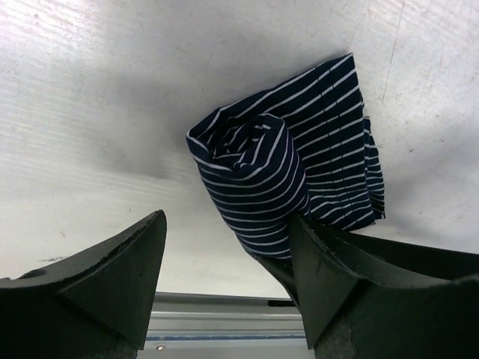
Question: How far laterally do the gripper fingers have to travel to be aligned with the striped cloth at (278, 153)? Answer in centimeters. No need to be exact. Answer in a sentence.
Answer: To line the gripper up with the striped cloth at (278, 153), it needs to move 2 cm right.

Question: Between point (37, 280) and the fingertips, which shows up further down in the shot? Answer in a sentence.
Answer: Point (37, 280) is further down in the shot.

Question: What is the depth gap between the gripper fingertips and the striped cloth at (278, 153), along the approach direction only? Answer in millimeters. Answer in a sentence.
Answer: The gripper's remaining advance to be level with the striped cloth at (278, 153) is 13 mm.

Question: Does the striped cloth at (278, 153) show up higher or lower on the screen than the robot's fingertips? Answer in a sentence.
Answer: In the image, the striped cloth at (278, 153) appears higher than the robot's fingertips.

